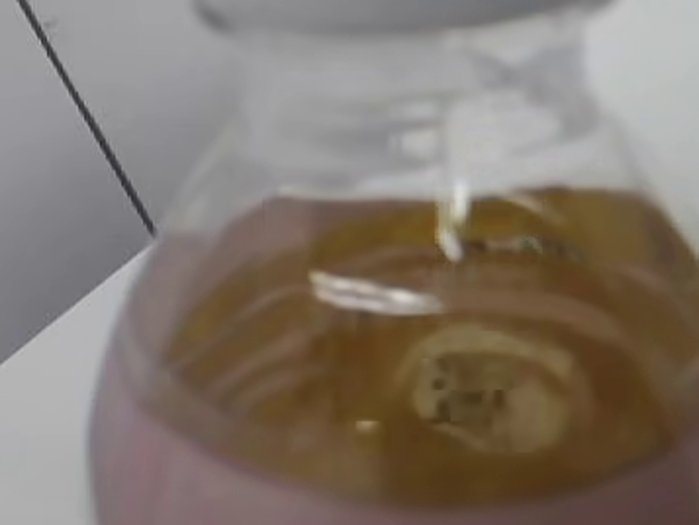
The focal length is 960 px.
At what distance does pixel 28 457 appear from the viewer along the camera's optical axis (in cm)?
36.0

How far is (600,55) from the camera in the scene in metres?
0.462

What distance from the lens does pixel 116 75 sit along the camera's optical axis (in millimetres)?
532

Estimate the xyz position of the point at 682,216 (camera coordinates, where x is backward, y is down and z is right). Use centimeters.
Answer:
(-34.0, -1.7, 12.0)

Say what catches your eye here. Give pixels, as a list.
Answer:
- master kong oolong tea bottle (449, 492)

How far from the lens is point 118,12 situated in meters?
0.525

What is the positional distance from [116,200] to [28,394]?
0.586 ft

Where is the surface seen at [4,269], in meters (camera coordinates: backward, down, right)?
(-0.507, 0.004, -0.174)

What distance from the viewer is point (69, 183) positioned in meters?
0.525

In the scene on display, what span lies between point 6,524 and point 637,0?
1.253 ft

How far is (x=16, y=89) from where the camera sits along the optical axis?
49.2 cm

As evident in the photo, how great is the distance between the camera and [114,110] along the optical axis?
535 mm

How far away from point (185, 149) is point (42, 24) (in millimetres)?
113

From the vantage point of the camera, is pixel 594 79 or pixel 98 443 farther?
pixel 594 79

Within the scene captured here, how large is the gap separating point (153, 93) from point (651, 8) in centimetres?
27.5

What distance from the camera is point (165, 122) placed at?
0.563m
